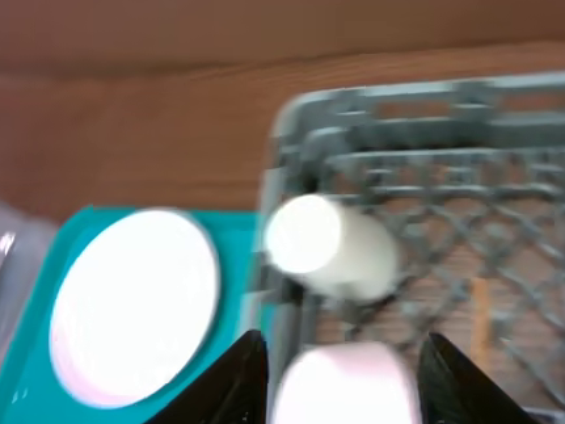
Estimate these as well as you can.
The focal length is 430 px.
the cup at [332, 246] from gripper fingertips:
18.3 cm
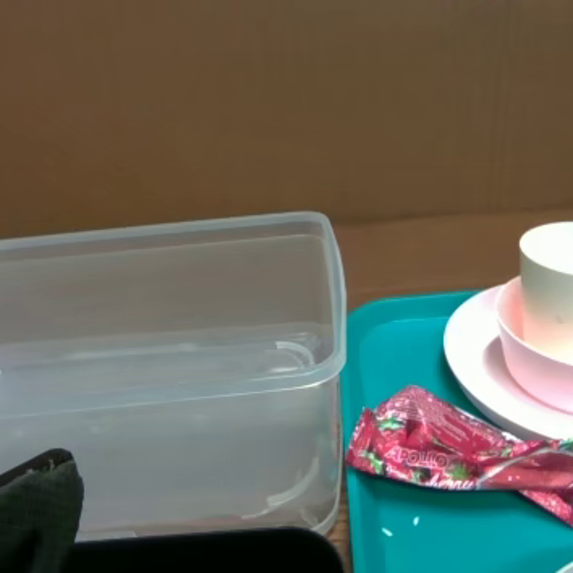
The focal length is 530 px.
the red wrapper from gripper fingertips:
19.5 cm
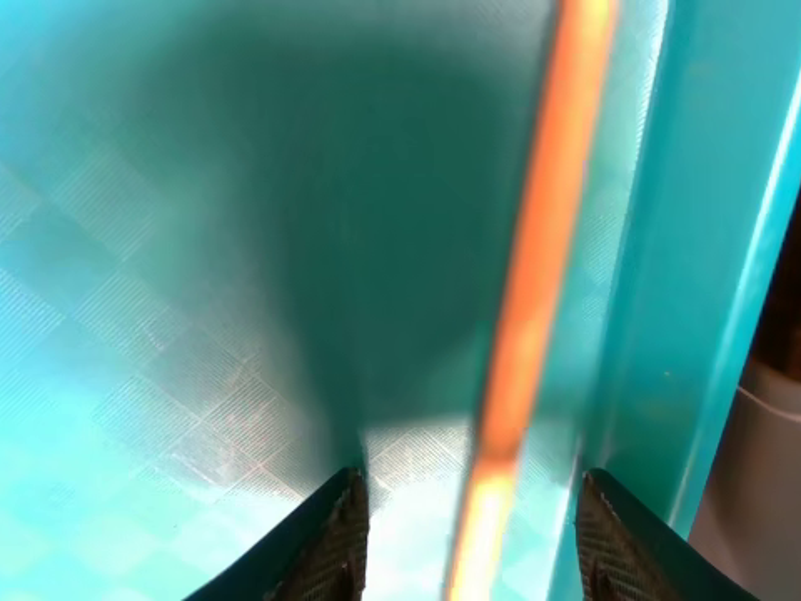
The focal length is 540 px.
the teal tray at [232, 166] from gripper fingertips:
6.6 cm
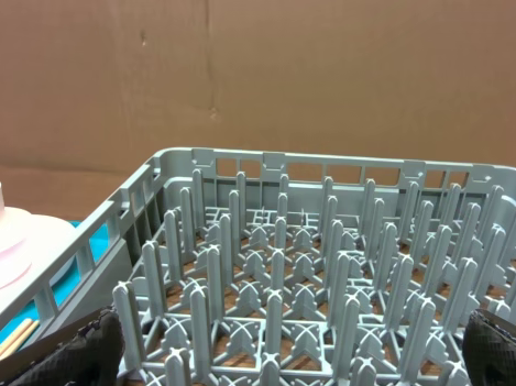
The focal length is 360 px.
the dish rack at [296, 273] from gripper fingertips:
28.7 cm
